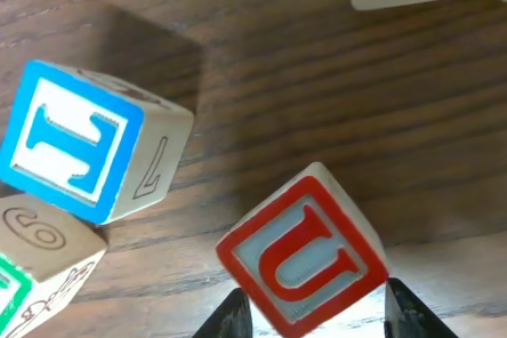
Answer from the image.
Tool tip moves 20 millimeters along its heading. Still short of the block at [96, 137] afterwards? No.
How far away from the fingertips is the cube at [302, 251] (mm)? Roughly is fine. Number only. 23
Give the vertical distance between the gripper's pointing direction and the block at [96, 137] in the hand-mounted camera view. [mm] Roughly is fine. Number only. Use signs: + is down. -45
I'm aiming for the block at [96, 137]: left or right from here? left
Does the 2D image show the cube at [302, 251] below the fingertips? No.
